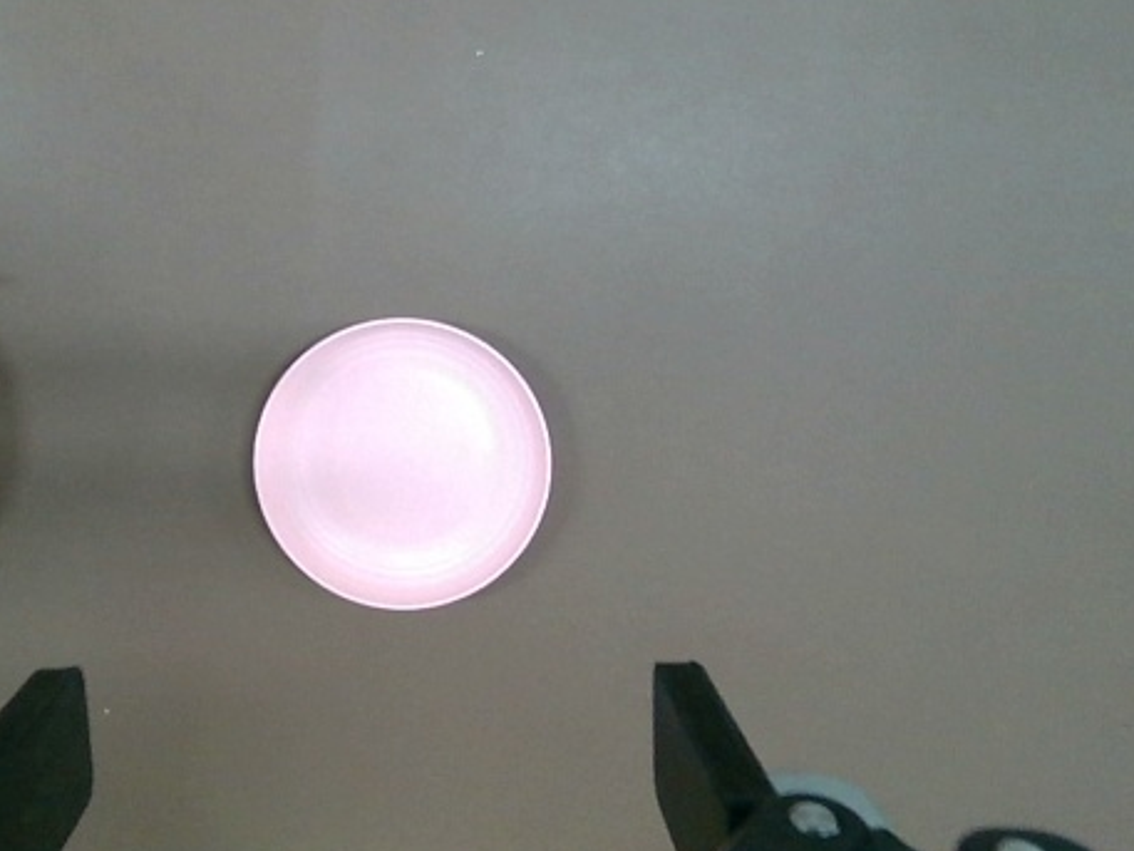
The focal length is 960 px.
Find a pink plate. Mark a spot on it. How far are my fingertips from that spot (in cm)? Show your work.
Where the fingertips would meet: at (371, 683), depth ≈ 16.4 cm
Pink plate: at (405, 442), depth ≈ 64.9 cm
Ahead = object depth − fingertip depth = 64.9 − 16.4 = 48.5 cm
Right of the fingertips ≈ -0.9 cm
Down from the fingertips ≈ 1.4 cm
Distance = √(ahead² + right² + down²) = √(48.5² + (-0.9)² + 1.4²) = 48.5 cm
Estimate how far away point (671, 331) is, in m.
0.65
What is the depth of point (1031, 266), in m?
0.64
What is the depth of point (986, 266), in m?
0.64
